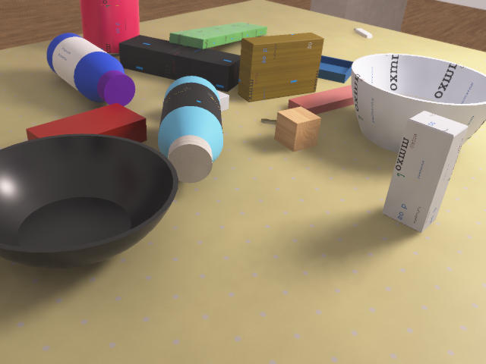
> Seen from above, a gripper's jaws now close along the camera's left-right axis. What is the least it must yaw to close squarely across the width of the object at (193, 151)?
approx. 7°
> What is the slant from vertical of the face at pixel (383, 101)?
approx. 11°
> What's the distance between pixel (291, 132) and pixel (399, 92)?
approx. 0.15 m
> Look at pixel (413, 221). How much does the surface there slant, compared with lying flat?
approx. 90°
